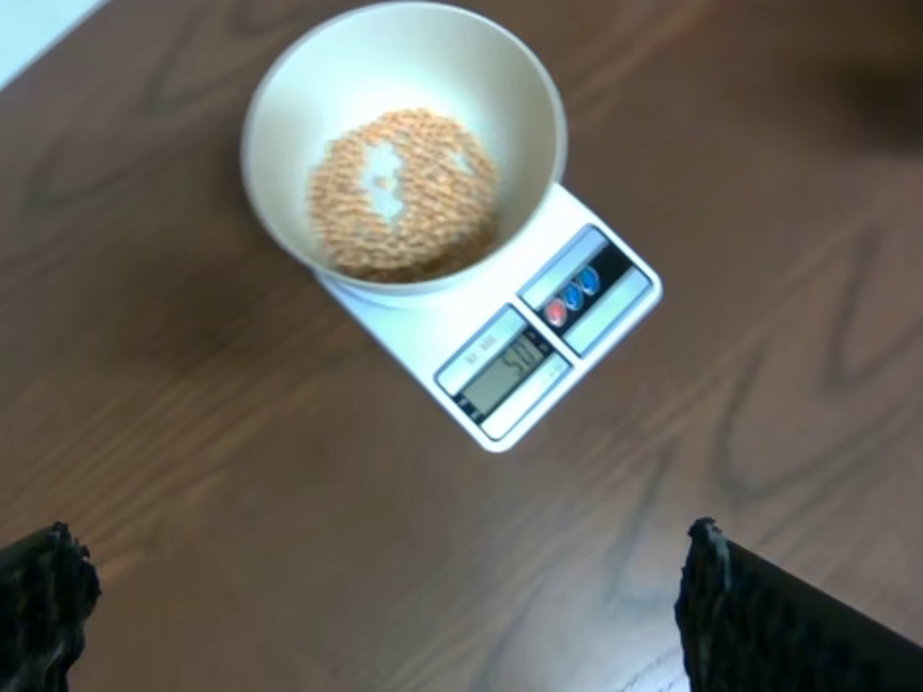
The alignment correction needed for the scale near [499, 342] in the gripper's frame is 2.6 inches right and 3.6 inches down.
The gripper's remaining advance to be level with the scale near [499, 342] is 10.8 inches.
